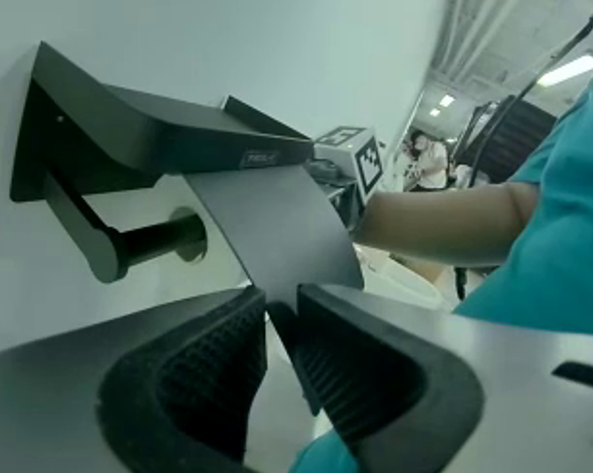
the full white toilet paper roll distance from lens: Full white toilet paper roll not visible.
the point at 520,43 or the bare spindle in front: The bare spindle.
